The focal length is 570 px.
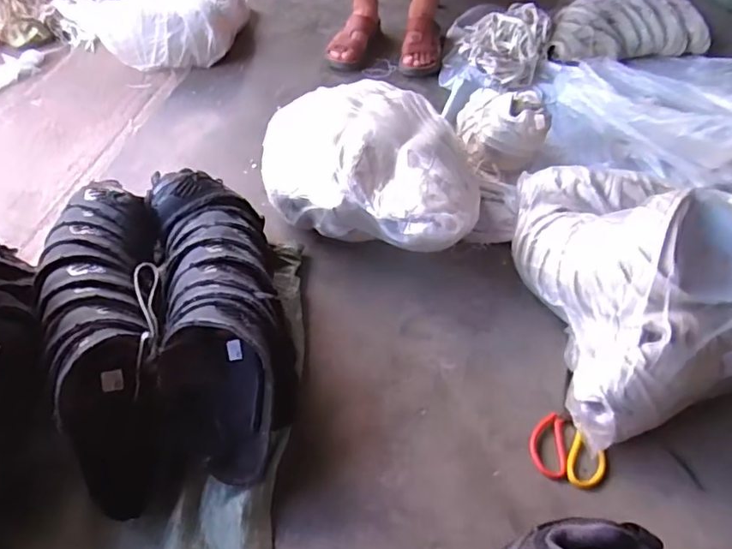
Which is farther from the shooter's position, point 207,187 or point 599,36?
point 599,36

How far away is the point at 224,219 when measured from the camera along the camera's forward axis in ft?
2.913

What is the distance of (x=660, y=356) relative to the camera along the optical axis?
77.6 centimetres

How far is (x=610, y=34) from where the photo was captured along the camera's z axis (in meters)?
1.502

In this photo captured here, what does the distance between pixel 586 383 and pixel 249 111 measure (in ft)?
3.424

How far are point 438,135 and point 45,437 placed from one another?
789 millimetres

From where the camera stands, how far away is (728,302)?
2.752 feet

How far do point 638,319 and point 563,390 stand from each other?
7.14 inches

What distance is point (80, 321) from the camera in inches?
29.35

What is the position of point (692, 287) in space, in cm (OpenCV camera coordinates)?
(49.3, 1.9, 86.7)

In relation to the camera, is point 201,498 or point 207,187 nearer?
point 201,498

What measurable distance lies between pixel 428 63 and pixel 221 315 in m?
1.042

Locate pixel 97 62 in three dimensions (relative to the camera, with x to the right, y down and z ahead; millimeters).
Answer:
(-748, -589, 1567)

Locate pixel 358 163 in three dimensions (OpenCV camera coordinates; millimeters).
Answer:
(-13, -194, 988)

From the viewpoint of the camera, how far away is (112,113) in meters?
1.417

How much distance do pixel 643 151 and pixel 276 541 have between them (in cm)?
105.6

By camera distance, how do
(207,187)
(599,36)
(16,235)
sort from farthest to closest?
(599,36) → (16,235) → (207,187)

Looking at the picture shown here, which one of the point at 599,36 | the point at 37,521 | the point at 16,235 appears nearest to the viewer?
the point at 37,521

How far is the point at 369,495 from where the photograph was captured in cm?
81.8

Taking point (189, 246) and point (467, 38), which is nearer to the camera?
point (189, 246)

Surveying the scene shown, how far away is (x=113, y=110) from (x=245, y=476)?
106.7 cm

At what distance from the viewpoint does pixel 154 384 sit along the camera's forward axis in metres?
0.778

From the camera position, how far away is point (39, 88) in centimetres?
149.7
